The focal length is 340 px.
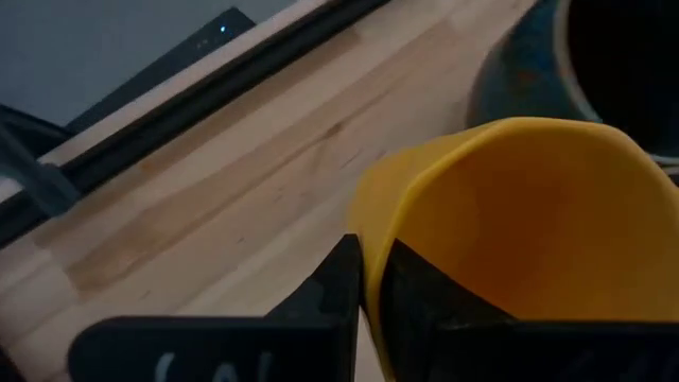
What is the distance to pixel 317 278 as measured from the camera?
0.245 feet

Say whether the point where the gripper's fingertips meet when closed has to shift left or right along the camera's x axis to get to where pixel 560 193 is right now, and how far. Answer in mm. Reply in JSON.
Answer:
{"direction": "right", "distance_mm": 64}

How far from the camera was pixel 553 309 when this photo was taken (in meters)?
0.125

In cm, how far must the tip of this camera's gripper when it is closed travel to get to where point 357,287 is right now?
3.7

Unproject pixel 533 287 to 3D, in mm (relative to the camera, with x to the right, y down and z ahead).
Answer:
(75, 36, 134)

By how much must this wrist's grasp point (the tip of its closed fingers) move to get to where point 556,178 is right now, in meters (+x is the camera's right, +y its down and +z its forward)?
(0.061, -0.024, 0.003)

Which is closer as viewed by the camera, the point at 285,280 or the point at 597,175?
the point at 597,175

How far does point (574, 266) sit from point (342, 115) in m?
0.203

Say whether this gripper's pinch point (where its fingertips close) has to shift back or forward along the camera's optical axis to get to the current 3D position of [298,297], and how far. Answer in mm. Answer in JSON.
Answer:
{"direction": "back", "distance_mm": 43}

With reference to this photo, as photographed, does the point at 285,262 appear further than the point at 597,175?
Yes

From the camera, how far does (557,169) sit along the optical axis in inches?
4.28

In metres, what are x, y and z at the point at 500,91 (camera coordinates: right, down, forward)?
(0.080, -0.052, 0.174)

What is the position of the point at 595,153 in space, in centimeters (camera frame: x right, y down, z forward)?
(7.0, -1.1, 9.4)

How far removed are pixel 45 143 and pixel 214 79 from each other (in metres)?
0.132

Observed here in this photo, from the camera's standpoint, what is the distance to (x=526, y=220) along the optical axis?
13.3 centimetres

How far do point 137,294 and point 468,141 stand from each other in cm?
26.3

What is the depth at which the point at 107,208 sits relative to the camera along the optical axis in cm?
25.5

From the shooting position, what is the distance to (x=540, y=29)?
0.145 m

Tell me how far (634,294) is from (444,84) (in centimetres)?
22.8

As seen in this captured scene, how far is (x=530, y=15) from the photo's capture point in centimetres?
15.6

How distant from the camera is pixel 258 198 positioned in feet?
0.881

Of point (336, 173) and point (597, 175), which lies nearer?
point (597, 175)

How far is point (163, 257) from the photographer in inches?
10.12

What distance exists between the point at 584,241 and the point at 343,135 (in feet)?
0.638

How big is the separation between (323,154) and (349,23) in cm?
11.4
